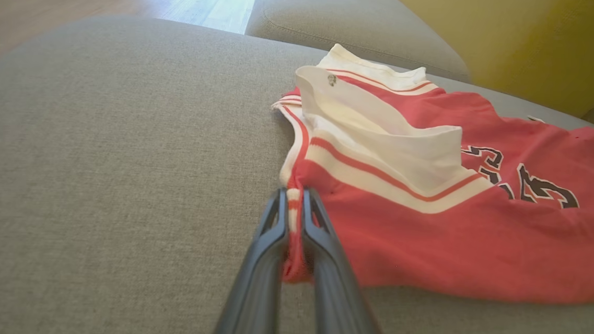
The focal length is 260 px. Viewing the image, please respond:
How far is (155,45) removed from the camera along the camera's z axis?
0.27m

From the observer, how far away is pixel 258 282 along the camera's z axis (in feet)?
0.21

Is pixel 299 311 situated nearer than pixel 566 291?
Yes

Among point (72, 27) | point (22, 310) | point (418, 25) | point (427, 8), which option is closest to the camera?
point (22, 310)

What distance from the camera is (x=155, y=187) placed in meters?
0.15

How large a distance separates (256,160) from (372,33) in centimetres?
53.5

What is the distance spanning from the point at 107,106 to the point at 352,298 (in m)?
0.21

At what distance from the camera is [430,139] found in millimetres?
169

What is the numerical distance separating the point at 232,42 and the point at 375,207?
0.28 meters

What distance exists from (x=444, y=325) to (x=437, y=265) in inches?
1.47

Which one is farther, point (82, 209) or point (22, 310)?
point (82, 209)

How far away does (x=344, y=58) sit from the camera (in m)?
0.34

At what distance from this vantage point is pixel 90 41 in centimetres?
25.6

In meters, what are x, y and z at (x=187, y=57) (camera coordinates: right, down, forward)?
(-0.113, -0.113, 0.262)

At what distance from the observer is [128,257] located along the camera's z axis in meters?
0.12

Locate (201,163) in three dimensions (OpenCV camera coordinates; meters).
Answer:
(-0.063, -0.002, 0.167)

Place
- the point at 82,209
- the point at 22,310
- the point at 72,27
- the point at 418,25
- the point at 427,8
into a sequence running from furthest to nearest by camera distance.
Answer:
the point at 427,8 → the point at 418,25 → the point at 72,27 → the point at 82,209 → the point at 22,310

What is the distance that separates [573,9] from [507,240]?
0.65 m

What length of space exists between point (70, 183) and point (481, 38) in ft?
2.92

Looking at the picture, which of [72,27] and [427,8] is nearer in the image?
[72,27]

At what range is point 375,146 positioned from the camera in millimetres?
164

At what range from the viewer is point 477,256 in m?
0.15

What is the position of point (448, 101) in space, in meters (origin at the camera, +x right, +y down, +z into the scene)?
(0.162, -0.071, 0.274)
